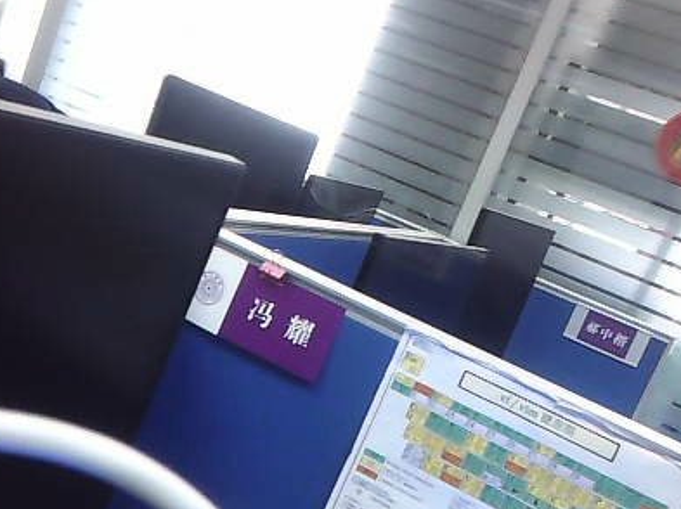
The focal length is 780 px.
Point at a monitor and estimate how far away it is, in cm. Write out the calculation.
Pixel: (193, 115)
Edges: (151, 117), (302, 182)
Size in the image = √((302 - 151)² + (182 - 117)²) = 164 px
Actual size ≈ 28.2 cm
Depth = focal length · actual size / size in the image = 780 · 28.2 / 164 = 134.1 cm
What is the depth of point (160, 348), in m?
0.582
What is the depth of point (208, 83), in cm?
229.4
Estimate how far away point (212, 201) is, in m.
0.548
